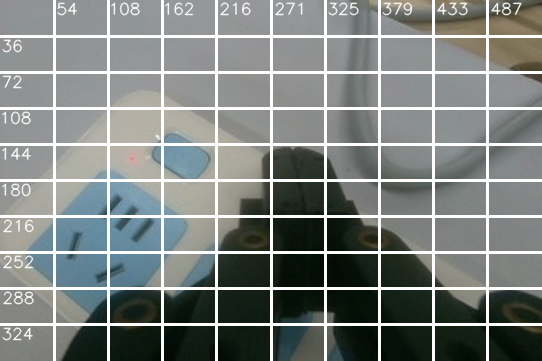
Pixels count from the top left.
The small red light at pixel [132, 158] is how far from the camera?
118 millimeters.
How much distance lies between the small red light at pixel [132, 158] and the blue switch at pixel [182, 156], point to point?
16 millimeters.
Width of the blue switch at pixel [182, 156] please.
12 millimeters.
